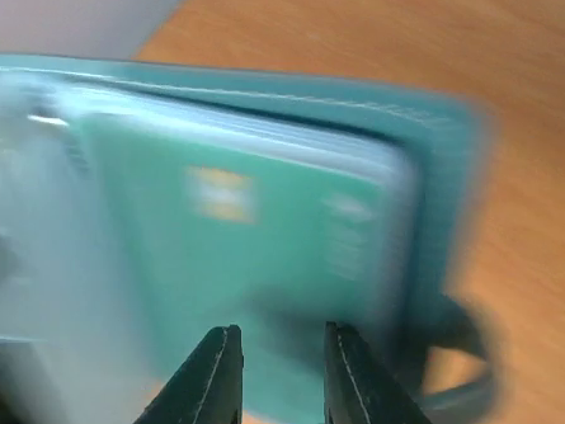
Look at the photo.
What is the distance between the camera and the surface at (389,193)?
Depth: 3.1 in.

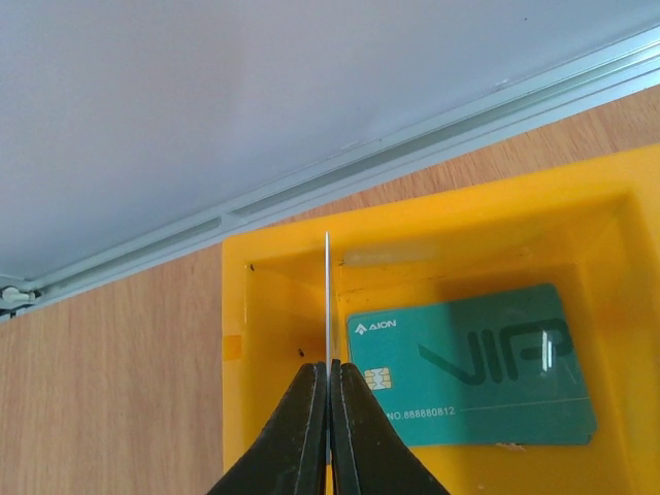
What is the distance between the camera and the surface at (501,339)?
Depth: 6.1 in.

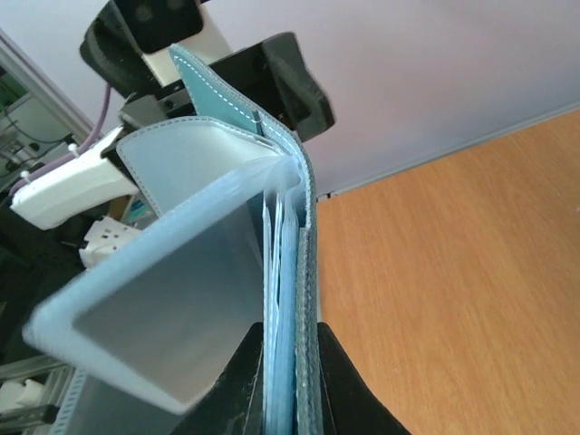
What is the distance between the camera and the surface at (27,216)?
Depth: 16.6 in.

